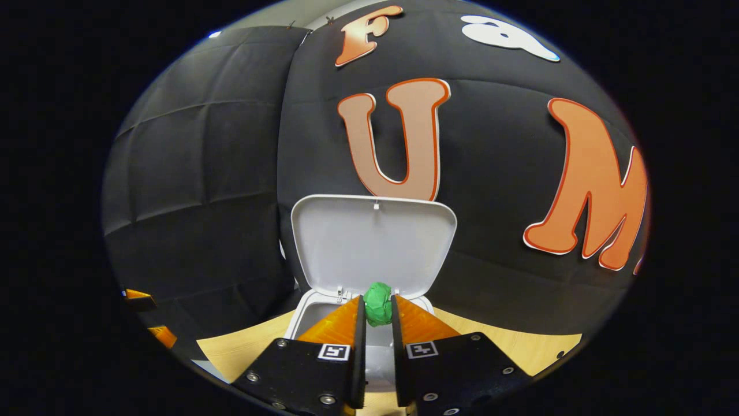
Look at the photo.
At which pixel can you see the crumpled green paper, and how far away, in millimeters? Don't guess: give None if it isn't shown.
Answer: (378,303), 121 mm
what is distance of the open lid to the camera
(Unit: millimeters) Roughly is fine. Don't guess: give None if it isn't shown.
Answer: About 241 mm
